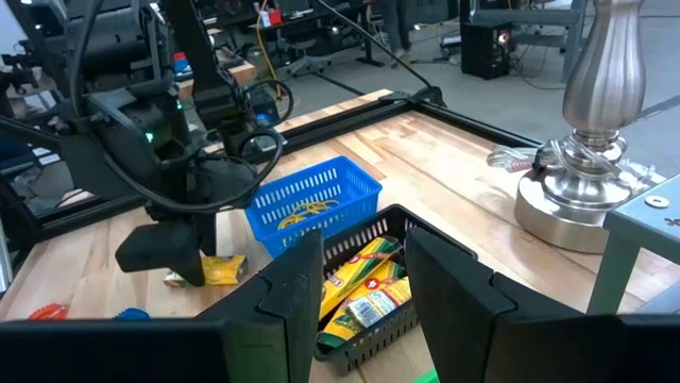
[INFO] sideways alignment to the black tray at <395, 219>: Right 0.05 metres
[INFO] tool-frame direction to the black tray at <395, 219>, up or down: Down
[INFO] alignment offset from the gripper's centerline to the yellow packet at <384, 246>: Right 0.03 metres, down 0.11 metres
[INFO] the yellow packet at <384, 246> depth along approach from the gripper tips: 0.20 metres
